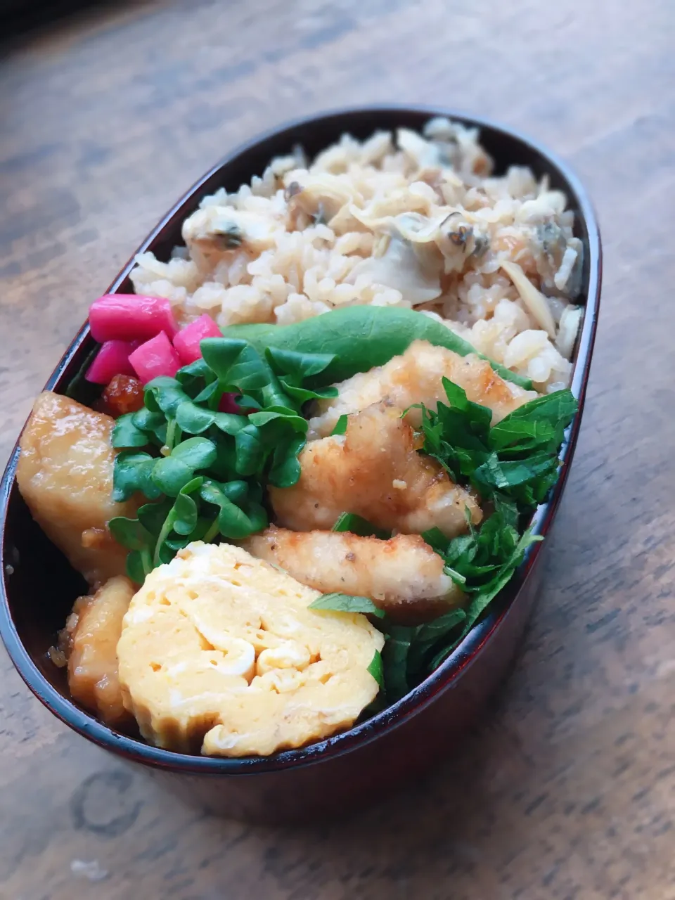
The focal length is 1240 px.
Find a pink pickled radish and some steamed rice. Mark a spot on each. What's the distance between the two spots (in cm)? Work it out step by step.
Pink pickled radish: pixel (131, 318), depth: about 25.7 cm
Steamed rice: pixel (391, 245), depth: about 27.7 cm
Offset across the image: about 5.8 cm
Depth offset = 27.7 - 25.7 = 2.0 cm
Distance = sqrt(offset across the image^2 + depth offset^2) = sqrt(5.8^2 + 2.0^2) = 6.1 cm
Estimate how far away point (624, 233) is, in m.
0.332
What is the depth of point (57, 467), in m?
0.234
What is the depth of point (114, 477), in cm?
23.3
